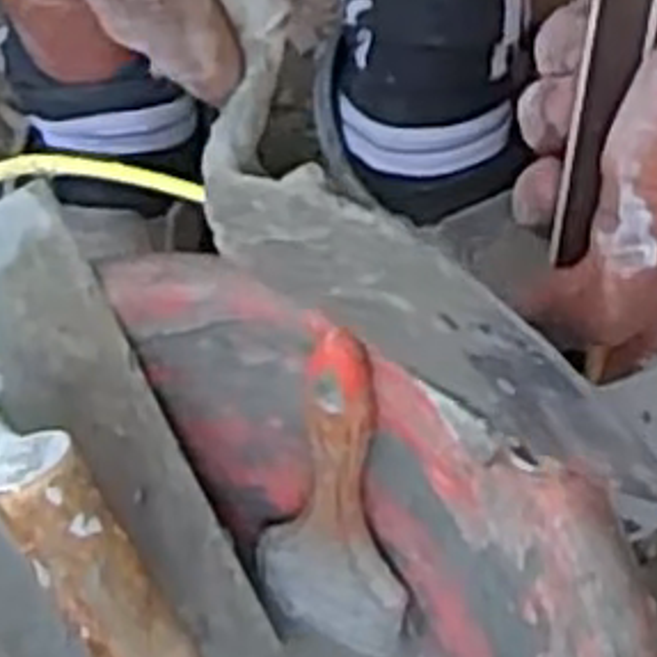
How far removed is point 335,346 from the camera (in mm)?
469

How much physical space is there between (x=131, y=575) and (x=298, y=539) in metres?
0.12

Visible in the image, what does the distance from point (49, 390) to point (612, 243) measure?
0.21 m

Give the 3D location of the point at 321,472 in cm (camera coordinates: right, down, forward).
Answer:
(-0.2, 5.1, 50.8)

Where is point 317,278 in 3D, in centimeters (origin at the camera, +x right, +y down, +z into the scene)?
(-0.3, -1.3, 37.5)

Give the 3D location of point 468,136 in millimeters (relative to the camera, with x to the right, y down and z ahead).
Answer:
(61, -84, 638)

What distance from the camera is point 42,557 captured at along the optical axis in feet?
1.36

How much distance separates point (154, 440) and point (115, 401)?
0.068 feet

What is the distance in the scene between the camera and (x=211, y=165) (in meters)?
0.35

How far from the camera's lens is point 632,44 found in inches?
14.22

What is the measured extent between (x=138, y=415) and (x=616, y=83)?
8.52 inches

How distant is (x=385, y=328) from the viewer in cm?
38.5

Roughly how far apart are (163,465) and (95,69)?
18.6 centimetres

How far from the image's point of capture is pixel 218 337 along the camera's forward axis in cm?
49.8

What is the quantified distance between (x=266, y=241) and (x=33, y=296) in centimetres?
13.4

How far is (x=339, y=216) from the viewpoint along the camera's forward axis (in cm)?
33.0

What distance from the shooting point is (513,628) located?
1.555 ft

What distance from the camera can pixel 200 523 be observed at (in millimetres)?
527
